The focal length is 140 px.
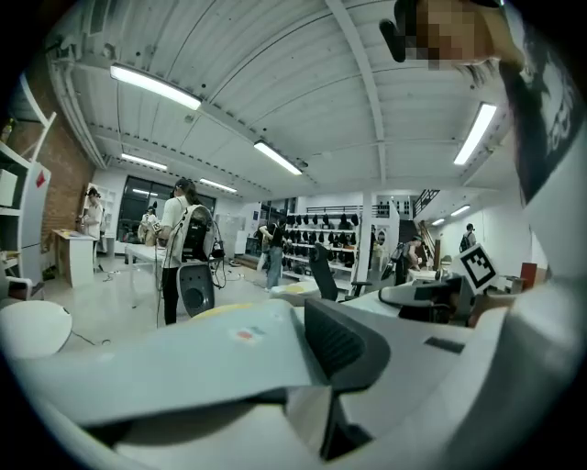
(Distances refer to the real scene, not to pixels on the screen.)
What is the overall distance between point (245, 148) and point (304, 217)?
2.158 m

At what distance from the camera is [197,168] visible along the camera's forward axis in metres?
2.997

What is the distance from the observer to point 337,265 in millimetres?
2986

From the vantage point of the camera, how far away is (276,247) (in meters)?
2.710

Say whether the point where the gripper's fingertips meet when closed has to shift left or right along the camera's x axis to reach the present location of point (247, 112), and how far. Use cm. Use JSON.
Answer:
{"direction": "left", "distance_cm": 70.1}

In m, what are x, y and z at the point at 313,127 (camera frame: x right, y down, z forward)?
(0.311, -1.694, 1.864)

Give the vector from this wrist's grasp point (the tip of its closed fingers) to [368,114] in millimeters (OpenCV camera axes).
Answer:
(1021, -1702, 1299)

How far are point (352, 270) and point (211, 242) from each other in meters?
2.747

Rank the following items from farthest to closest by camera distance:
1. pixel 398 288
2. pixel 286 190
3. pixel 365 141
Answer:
pixel 286 190
pixel 365 141
pixel 398 288

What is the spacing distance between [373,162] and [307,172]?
161.3cm

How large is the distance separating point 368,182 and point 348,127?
6.218 ft

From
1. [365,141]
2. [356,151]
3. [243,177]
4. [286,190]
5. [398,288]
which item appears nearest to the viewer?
[398,288]

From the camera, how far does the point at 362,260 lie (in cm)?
314.8

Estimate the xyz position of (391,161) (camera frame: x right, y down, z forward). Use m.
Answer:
(1.987, -1.479, 2.279)

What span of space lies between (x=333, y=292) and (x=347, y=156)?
257.3 centimetres

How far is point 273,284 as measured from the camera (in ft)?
8.581

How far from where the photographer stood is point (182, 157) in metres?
2.623

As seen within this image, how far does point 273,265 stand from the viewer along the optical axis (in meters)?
2.654

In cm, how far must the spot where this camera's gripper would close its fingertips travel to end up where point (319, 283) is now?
120.6

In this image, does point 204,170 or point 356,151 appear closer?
point 356,151

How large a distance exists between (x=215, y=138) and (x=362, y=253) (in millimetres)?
4127

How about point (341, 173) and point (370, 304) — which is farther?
point (341, 173)

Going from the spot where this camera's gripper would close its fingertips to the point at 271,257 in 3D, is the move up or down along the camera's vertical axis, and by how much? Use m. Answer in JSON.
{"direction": "down", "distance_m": 0.419}

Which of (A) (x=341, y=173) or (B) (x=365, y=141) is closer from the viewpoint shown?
(B) (x=365, y=141)

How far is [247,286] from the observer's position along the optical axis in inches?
111.95

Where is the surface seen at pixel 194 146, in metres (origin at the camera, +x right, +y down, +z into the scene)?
(-2.178, -1.925, 2.357)

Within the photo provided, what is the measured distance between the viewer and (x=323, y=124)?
1.779 m
